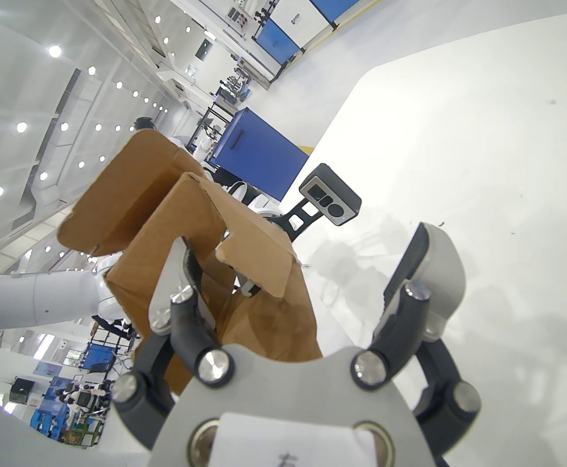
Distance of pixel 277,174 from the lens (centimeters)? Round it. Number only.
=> 154
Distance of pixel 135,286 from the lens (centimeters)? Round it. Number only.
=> 12
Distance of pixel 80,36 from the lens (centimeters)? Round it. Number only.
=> 356
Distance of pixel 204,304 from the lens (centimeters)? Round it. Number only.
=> 9
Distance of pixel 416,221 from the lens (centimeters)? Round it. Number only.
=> 32
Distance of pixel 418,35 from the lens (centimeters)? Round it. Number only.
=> 175
